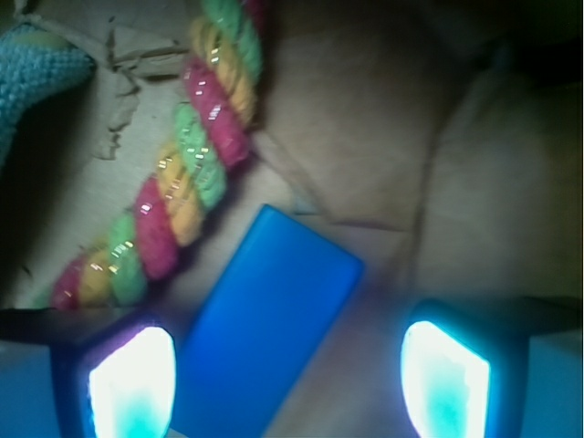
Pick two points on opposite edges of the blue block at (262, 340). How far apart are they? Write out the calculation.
Physical size ~ 3.0 cm
Endpoints: (204, 306), (305, 366)
Apparent size = sqrt((305 - 204)**2 + (366 - 306)**2) = 117 px
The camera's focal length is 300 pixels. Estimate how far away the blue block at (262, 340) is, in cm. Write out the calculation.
Depth = focal length * physical size / apparent size = 300 * 3.0 / 117 = 7.7 cm
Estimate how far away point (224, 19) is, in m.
0.070
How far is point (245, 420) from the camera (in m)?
0.077
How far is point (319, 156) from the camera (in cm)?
8.7
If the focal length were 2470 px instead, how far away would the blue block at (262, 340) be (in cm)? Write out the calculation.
Depth = focal length * physical size / apparent size = 2470 * 3.0 / 117 = 63.3 cm
